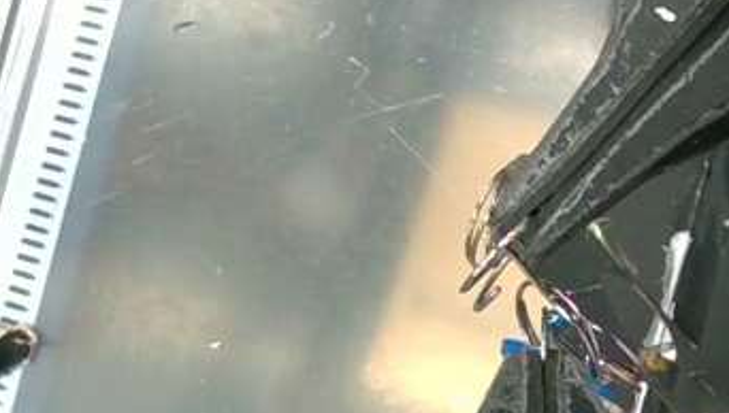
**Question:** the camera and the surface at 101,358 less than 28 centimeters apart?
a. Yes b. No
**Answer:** b

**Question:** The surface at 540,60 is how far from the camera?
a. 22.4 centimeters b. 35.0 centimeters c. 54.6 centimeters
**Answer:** c

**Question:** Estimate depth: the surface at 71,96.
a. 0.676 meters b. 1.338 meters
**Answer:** a

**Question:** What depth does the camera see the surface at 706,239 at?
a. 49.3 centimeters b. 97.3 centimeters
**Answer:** a

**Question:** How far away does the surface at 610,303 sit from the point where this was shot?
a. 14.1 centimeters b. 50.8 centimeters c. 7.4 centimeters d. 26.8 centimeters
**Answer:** b

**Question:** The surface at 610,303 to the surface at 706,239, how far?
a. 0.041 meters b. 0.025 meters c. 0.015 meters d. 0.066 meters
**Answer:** d

